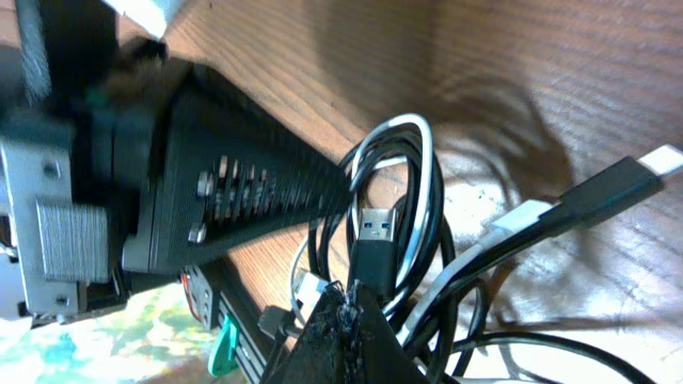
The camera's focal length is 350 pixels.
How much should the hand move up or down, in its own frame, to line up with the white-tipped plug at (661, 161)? Up 3.7 centimetres.
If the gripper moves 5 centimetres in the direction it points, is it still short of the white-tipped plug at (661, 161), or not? No.
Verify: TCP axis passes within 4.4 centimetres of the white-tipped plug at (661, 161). No.
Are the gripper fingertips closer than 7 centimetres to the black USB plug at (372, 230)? Yes.
